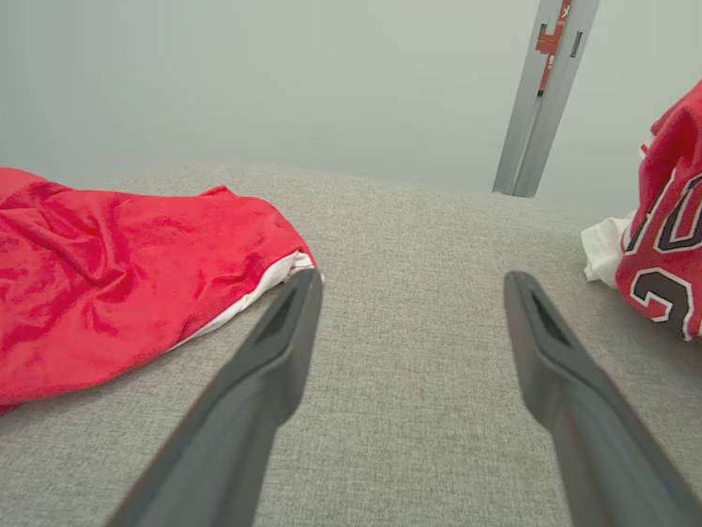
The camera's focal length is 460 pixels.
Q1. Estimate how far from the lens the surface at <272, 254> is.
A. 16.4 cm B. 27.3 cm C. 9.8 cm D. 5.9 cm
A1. B

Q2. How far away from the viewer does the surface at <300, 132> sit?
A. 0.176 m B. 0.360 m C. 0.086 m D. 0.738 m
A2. D

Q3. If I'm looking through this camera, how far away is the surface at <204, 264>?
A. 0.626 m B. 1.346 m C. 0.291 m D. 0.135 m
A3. C

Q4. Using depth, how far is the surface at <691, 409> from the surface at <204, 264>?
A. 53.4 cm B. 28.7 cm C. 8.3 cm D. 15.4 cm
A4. B

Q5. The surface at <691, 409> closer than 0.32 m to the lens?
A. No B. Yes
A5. B

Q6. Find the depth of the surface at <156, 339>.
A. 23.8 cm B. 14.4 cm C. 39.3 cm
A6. A

